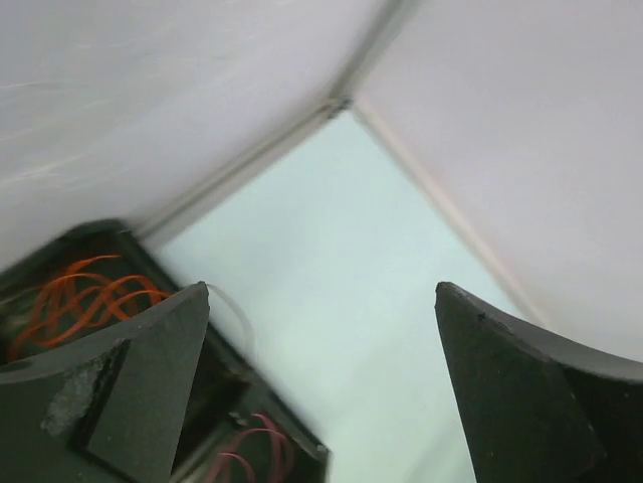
**Say the depth of pixel <1, 176>. I need it in mm. No need to be exact. Answer in JSON.**
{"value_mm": 240}

**the depth at pixel <577, 216>, in mm? No need to be exact. Answer in JSON.**
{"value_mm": 499}

**Tell me the distance from the viewpoint to pixel <605, 277>. I need it in mm. No need to be exact. Answer in JSON.**
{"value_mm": 528}

**I'm checking: pixel <533, 180> further than 200 mm from the camera? Answer in JSON.**
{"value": true}

**From the camera, how far is pixel <57, 139>, in mm? No need to be exact. Answer in JSON.**
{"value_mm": 249}

**Which is closer: pixel <155, 356>, pixel <283, 308>? Answer in JSON.**
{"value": "pixel <155, 356>"}

**How far would I have to move to get from pixel <533, 180> to pixel <283, 308> in a straight line, in mm? No need to be exact. Answer in JSON.**
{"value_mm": 365}

